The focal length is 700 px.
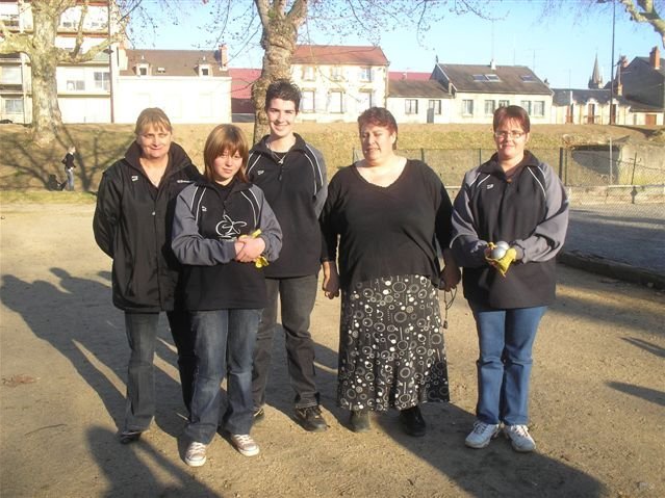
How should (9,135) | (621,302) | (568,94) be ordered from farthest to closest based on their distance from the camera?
(568,94), (9,135), (621,302)

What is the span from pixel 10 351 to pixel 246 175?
11.2ft

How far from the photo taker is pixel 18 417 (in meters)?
4.61

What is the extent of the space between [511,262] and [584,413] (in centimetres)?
137

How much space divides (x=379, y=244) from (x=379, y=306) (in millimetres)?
354

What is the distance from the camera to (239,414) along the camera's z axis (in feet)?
13.1

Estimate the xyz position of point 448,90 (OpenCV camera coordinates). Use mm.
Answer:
(10572, -14481, 64258)

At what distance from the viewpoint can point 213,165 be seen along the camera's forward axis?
3802 millimetres

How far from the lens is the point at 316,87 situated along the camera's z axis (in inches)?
2075

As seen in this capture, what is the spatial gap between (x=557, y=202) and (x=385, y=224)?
945mm

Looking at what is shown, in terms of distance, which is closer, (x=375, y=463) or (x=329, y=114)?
(x=375, y=463)

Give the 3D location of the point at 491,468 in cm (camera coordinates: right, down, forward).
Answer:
(84, 117, 373)

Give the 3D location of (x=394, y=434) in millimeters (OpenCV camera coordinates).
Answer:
(376, 1116, 4231)

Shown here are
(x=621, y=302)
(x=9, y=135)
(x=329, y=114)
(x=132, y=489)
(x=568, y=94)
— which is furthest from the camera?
(x=568, y=94)

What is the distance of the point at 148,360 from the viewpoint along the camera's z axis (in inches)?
166

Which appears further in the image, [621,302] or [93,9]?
[93,9]

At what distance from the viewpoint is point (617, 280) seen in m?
8.77

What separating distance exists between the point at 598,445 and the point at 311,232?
204cm

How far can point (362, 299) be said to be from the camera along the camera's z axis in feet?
13.3

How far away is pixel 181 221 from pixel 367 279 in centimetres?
110

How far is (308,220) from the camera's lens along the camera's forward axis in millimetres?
4172

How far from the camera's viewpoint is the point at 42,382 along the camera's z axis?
5.35 meters

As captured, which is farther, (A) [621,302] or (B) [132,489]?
(A) [621,302]
